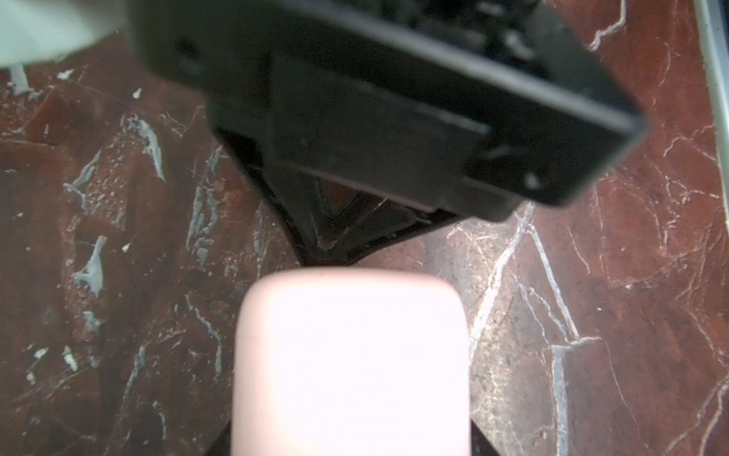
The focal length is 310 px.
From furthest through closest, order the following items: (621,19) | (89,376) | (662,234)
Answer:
1. (621,19)
2. (662,234)
3. (89,376)

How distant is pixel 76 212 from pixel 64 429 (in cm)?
9.2

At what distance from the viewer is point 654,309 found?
0.497 feet

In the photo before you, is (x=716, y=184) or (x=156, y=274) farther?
(x=716, y=184)

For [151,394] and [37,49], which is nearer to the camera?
[37,49]

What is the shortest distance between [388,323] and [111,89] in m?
0.185

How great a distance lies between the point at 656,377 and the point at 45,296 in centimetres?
28.2

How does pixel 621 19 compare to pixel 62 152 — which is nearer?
pixel 62 152

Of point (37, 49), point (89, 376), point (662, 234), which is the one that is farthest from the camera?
point (662, 234)

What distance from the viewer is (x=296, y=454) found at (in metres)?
0.061

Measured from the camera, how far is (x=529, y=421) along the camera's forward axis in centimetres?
14.0

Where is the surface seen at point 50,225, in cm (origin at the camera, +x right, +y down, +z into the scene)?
(-15.2, -0.1, 14.3)

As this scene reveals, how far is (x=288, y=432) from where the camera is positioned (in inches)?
2.42

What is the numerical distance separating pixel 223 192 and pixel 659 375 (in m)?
0.217

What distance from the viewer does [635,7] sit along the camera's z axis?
18.1 cm

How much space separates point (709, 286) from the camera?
0.155 meters

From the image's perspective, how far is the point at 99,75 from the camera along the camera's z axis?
0.520ft

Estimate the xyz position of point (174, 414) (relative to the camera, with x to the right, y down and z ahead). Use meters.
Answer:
(-0.084, 0.077, 0.132)

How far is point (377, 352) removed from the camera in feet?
0.216

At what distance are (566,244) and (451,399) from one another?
0.396 feet

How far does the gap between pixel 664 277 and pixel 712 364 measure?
0.130ft

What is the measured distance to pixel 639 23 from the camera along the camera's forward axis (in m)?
0.179

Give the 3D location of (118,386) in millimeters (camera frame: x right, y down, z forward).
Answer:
(-111, 66, 132)
